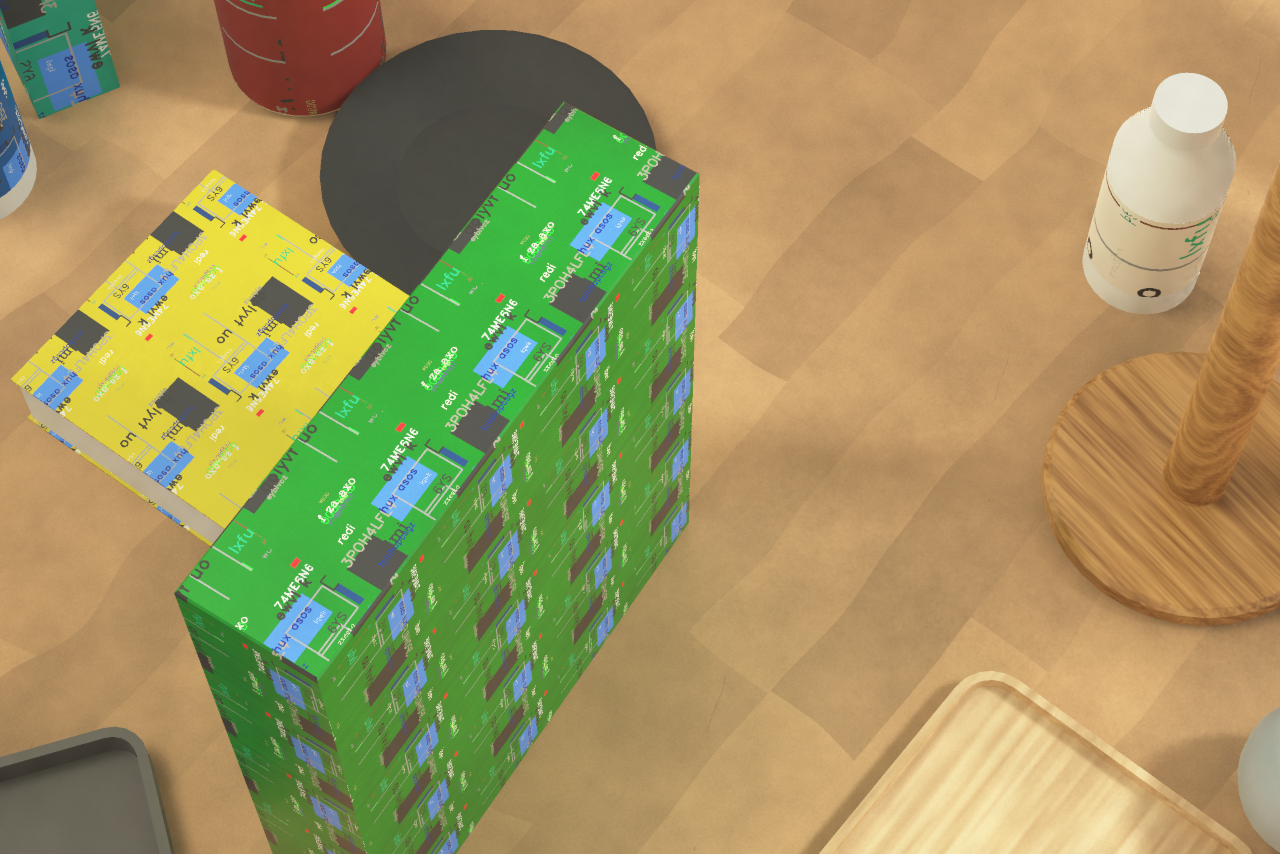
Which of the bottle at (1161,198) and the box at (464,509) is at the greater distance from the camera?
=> bottle
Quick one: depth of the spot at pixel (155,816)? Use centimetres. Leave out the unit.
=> 105.8
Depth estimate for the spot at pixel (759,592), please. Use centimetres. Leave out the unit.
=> 112.2
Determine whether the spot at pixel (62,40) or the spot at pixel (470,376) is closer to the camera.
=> spot at pixel (470,376)
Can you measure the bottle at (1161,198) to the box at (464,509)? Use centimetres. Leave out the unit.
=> 39.1
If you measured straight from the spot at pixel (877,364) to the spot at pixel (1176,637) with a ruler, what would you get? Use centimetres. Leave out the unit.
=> 17.7
